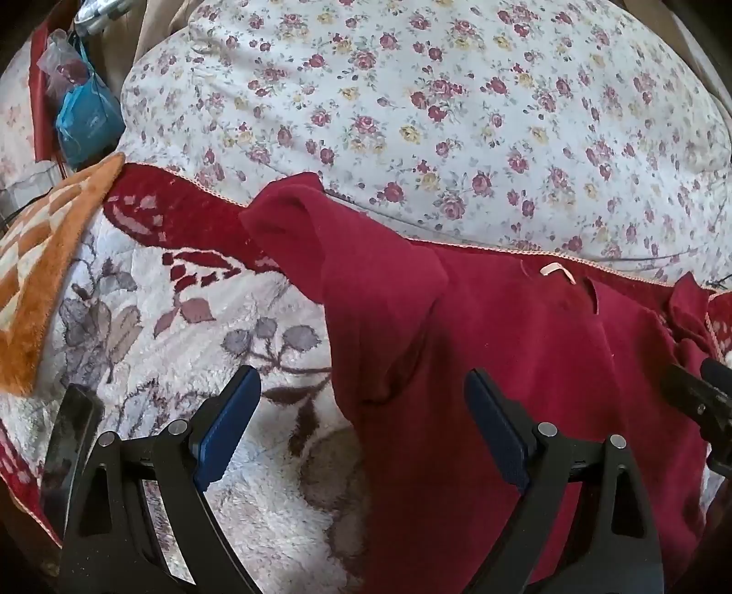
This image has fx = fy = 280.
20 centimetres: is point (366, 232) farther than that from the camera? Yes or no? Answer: no
